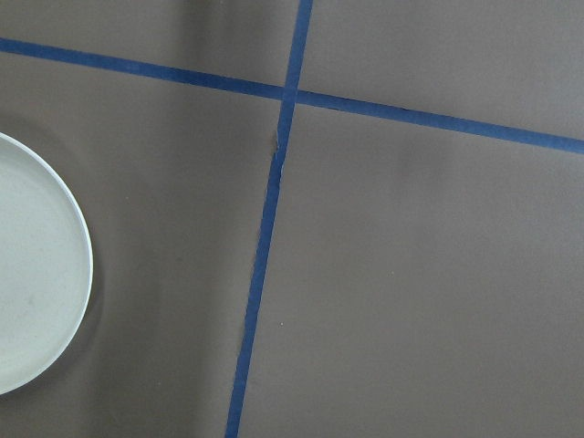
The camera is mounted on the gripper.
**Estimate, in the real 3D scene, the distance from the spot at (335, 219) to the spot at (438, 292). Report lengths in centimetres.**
10.0 centimetres.

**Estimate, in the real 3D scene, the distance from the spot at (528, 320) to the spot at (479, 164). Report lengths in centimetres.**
13.1 centimetres.

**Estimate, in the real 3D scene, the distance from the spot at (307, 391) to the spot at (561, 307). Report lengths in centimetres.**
21.4 centimetres.

